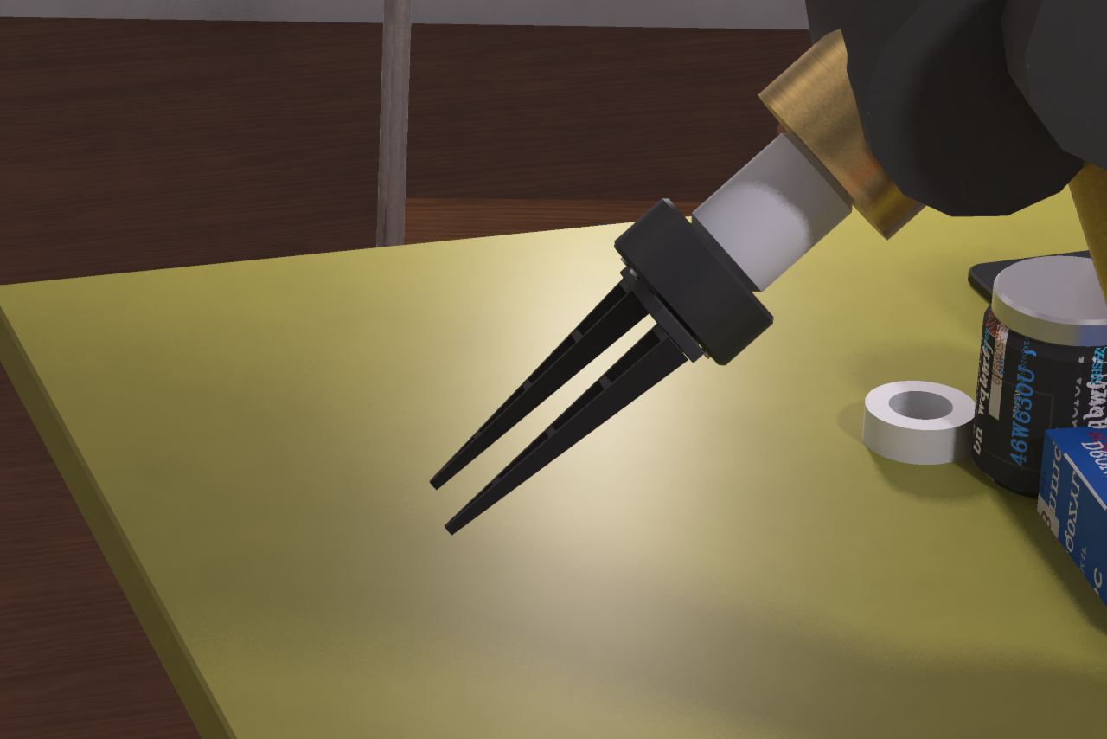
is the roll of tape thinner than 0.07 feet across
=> Nope
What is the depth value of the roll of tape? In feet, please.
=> 7.5 feet
